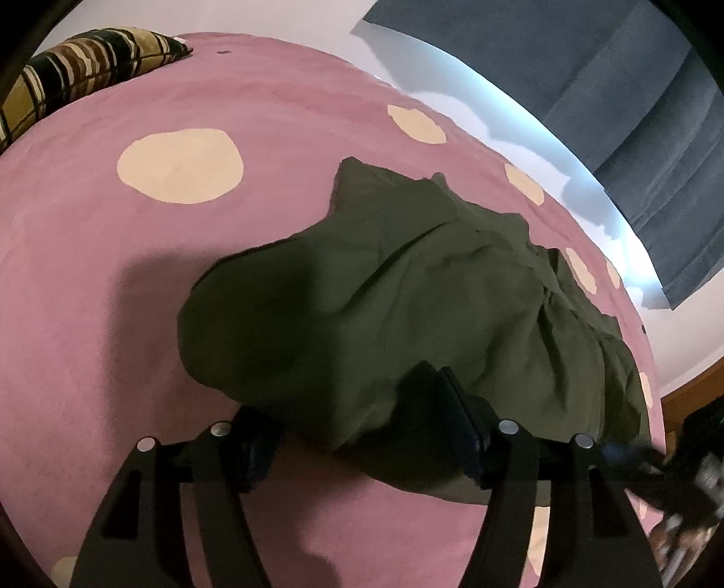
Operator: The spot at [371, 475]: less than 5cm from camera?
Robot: no
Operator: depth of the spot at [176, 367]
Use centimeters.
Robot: 9.8cm
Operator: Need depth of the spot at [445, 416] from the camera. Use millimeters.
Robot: 100mm
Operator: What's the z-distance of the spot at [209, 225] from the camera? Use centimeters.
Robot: 13.3cm
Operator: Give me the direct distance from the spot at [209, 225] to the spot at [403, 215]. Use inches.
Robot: 4.8in
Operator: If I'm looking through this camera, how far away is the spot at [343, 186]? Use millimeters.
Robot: 194mm
